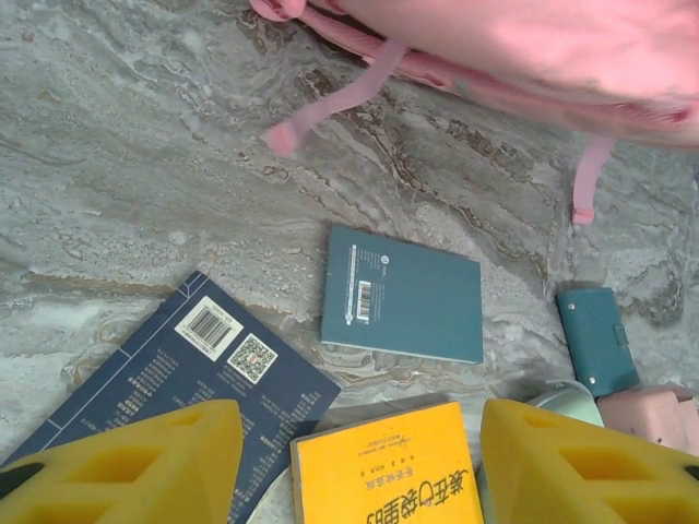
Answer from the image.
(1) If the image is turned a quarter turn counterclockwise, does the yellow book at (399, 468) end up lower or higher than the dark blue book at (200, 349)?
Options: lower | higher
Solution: higher
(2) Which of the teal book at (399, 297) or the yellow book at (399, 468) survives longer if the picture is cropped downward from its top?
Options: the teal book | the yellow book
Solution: the yellow book
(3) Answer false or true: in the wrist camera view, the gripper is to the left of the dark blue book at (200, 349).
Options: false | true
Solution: false
